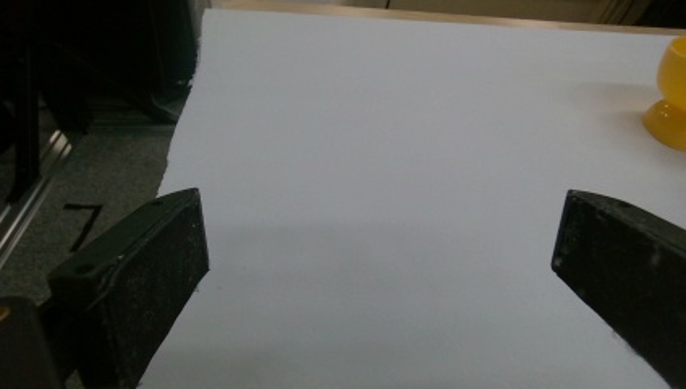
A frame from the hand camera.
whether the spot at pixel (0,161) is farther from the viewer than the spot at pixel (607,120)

Yes

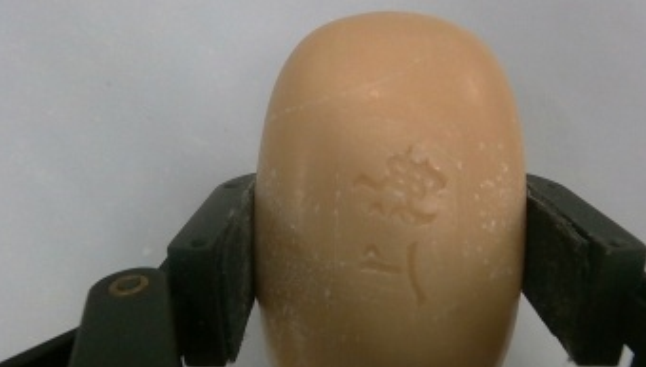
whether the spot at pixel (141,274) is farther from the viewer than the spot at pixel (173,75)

No

